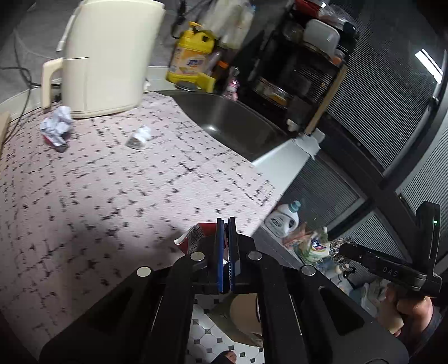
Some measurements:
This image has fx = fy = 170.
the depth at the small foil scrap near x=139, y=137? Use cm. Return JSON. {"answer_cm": 27.4}
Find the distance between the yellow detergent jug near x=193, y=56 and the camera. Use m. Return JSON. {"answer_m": 0.500}
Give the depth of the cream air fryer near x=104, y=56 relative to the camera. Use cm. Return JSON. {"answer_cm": 18.5}
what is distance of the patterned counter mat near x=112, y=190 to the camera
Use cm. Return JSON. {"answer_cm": 19.5}
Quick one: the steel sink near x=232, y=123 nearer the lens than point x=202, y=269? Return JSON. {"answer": false}
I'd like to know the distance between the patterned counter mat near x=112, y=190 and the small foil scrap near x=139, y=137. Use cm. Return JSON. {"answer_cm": 11.9}
